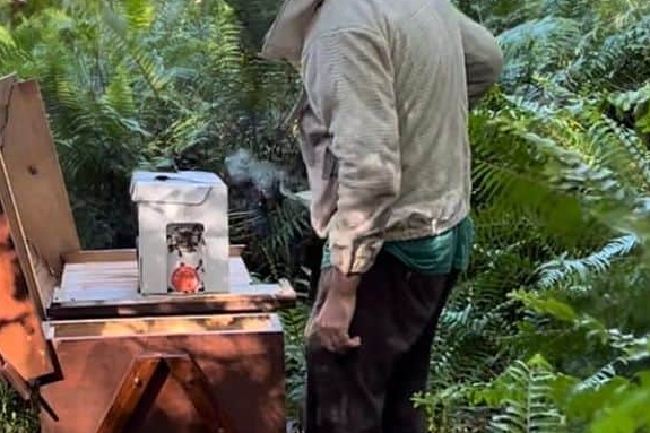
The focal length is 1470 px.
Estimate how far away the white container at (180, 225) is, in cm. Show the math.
Edges: (180, 170), (180, 296)
Actual span ≈ 33.3 cm
Span in the image = 296 - 170 = 126 px
Distance = focal length · actual span / span in the image = 1470 · 33.3 / 126 = 388.5 cm
